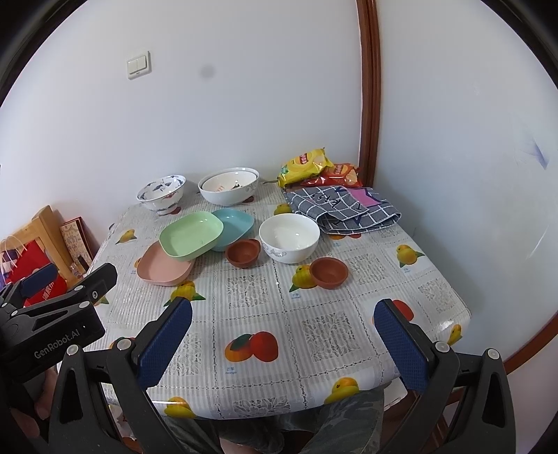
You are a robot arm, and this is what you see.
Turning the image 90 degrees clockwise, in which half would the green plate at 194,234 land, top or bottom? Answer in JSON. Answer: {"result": "top"}
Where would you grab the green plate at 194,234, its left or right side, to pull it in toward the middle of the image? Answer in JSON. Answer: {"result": "right"}
